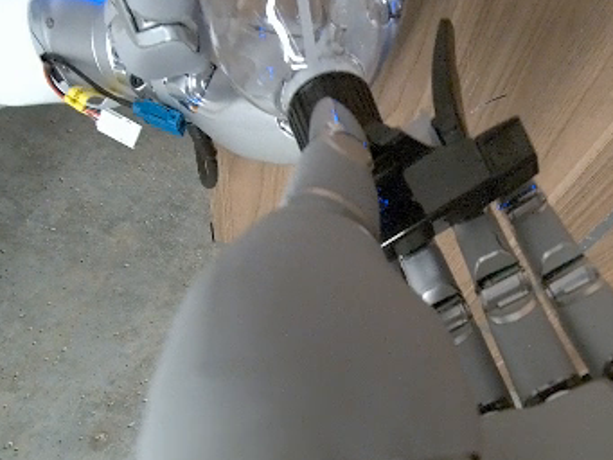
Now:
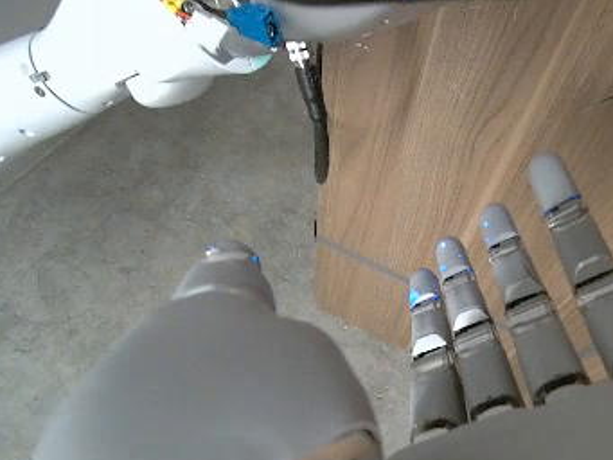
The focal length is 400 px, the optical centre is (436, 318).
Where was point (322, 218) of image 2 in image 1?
[219, 220]
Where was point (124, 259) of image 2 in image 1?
out of view
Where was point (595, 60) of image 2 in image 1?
[476, 65]
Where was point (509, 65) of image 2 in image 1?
[395, 70]
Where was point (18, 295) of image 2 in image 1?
out of view
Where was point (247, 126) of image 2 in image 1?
hidden
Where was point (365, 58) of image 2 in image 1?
hidden
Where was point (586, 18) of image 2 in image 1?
[463, 27]
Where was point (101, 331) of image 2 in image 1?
out of view
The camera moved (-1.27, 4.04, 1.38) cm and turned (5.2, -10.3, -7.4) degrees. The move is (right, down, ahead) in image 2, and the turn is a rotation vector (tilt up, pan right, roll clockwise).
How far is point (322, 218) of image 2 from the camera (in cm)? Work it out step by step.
Match in image 1: (219, 220)
Lens distortion: small, but non-square pixels can throw off triangulation
Depth by eye ≈ 62.6 cm
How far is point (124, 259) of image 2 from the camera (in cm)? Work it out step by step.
Match in image 1: out of view, so can't triangulate
Depth by eye ≈ 81.4 cm
